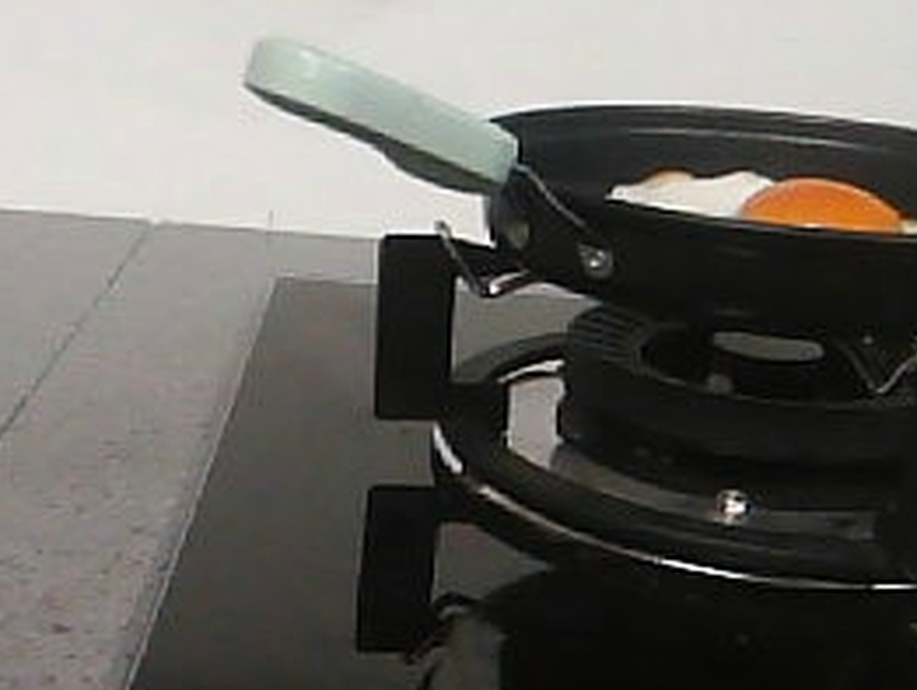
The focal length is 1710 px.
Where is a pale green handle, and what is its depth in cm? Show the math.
Position in the image: (439, 141)
Opposite edges: (249, 60), (509, 173)
Span in pixels = √((509 - 249)² + (173 - 60)²) = 283 px
Real span ≈ 6.1 cm
Depth = focal length × real span / span in pixels = 1710 × 6.1 / 283 = 36.9 cm
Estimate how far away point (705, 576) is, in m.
0.393
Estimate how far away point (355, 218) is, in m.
0.735
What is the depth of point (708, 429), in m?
0.420
